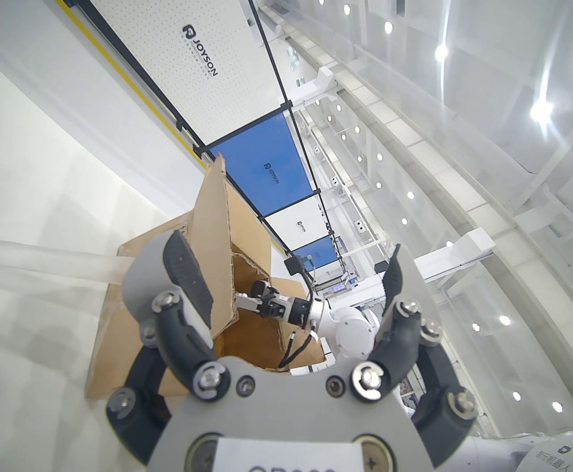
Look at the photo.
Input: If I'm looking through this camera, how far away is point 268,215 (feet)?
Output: approximately 11.1 feet
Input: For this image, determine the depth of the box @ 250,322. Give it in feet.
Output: approximately 1.8 feet
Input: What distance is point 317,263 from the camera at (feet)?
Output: approximately 15.7 feet
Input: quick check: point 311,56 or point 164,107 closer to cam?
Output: point 164,107
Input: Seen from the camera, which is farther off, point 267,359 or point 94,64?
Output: point 94,64
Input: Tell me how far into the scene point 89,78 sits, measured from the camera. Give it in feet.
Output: approximately 4.0 feet
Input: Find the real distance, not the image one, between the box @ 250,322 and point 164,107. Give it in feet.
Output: approximately 7.6 feet
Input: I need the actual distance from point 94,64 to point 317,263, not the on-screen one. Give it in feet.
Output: approximately 14.3 feet
